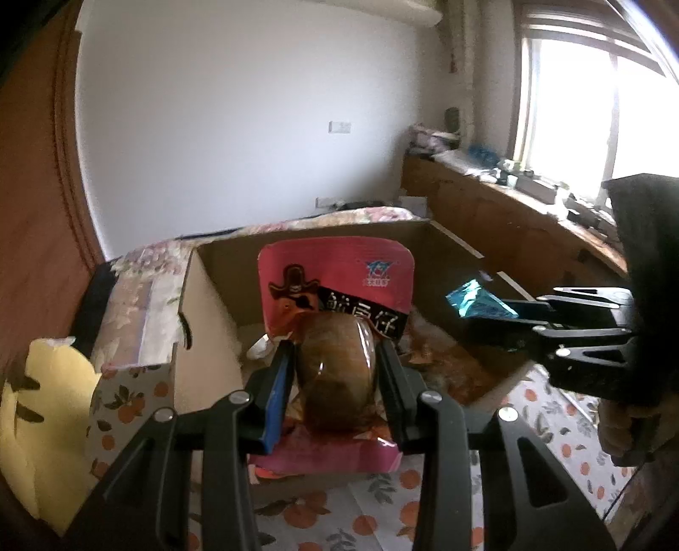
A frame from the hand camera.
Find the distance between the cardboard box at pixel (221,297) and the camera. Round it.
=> 1 ft.
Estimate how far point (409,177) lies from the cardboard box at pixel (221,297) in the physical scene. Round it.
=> 7 ft.
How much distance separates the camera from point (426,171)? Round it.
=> 6 ft.
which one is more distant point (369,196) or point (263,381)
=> Point (369,196).
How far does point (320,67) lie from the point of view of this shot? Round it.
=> 4 ft.
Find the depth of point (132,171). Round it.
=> 4 ft.
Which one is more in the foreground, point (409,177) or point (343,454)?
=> Point (343,454).
